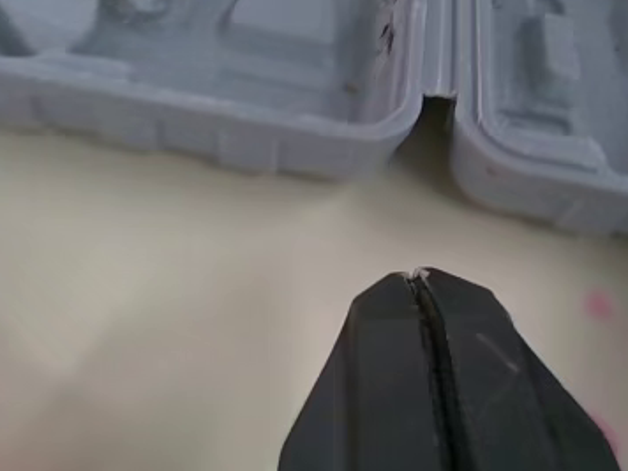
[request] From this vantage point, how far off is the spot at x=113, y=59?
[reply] The spot at x=113, y=59 sits 0.170 meters from the camera.
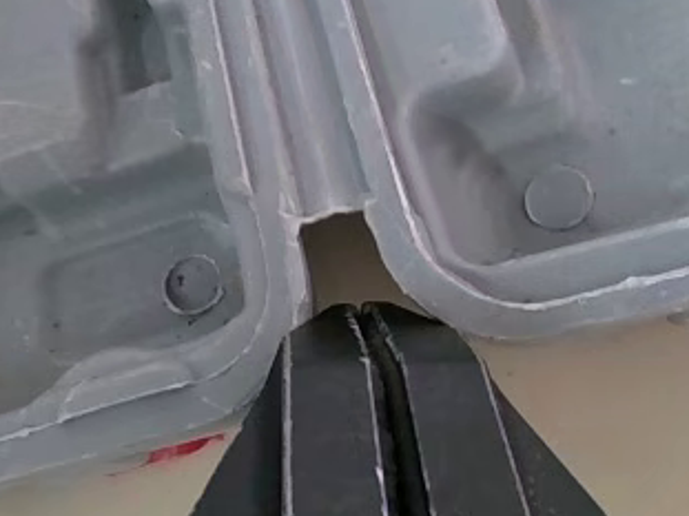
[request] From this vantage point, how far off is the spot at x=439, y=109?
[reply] The spot at x=439, y=109 sits 0.101 meters from the camera.
